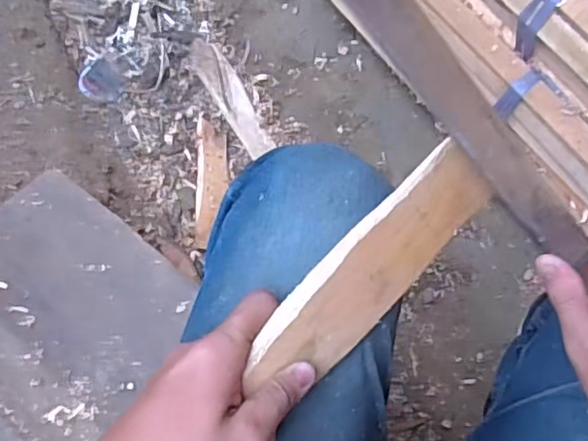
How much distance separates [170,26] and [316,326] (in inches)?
38.86

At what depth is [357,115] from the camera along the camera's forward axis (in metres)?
1.030

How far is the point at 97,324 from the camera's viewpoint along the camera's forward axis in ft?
2.653

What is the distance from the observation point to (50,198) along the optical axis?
0.871 m

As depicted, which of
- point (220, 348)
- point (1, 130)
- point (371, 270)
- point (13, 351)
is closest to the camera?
point (220, 348)

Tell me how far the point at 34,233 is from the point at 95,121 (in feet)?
1.047

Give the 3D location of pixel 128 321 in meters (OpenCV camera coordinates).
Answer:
(-0.223, 0.136, 0.813)

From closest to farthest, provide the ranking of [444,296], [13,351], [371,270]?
1. [371,270]
2. [13,351]
3. [444,296]

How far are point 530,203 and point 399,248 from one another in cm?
7.6

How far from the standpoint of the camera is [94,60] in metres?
1.145

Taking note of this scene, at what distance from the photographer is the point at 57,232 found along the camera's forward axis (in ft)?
2.799

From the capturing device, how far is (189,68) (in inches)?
45.68

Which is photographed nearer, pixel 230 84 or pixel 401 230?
pixel 401 230

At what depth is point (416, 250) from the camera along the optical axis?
0.349 m

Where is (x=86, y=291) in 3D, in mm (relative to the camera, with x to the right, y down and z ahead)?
(-283, 96, 822)

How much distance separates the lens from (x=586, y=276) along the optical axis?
0.339 metres

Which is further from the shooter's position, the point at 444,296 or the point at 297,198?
the point at 444,296

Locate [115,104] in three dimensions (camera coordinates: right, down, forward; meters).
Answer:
(-0.334, -0.217, 1.131)

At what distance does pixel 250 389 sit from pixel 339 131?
790 mm

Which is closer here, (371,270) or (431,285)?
(371,270)

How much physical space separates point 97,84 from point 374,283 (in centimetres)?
93.8

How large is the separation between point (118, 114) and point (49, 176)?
279 millimetres

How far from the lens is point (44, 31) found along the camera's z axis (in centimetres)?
113.7
